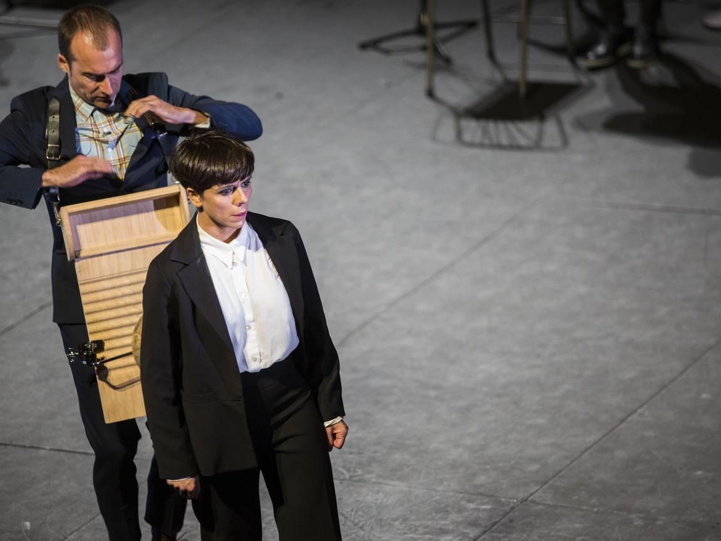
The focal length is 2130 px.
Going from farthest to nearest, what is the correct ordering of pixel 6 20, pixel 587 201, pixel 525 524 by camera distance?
1. pixel 6 20
2. pixel 587 201
3. pixel 525 524

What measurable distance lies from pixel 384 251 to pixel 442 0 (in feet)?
26.4

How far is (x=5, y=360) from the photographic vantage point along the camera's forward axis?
10.8 meters

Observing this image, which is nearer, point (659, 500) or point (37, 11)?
point (659, 500)

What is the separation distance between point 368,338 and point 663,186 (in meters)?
3.07

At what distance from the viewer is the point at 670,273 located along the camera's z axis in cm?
1136

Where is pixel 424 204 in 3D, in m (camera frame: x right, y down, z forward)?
(0.40, -0.41, 13.18)

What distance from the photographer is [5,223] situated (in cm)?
1376

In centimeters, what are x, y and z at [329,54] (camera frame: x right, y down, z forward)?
(-26, -180, 1769)

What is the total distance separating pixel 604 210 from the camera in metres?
12.7

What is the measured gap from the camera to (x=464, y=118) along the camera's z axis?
15.4 metres

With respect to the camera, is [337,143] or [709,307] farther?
[337,143]

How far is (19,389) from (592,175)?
4614 mm

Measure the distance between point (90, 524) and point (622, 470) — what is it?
7.05 ft

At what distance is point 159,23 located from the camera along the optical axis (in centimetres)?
1966

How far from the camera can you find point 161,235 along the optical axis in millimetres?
6658

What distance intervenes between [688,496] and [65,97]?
3033 mm

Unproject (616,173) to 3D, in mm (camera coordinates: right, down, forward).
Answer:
(1625, -616, 13503)

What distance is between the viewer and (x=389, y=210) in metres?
13.1

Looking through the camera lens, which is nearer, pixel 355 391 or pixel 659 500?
pixel 659 500

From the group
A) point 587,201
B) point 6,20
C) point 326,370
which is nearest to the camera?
point 326,370

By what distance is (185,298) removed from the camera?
18.6 ft

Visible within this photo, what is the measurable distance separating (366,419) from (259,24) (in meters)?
10.1
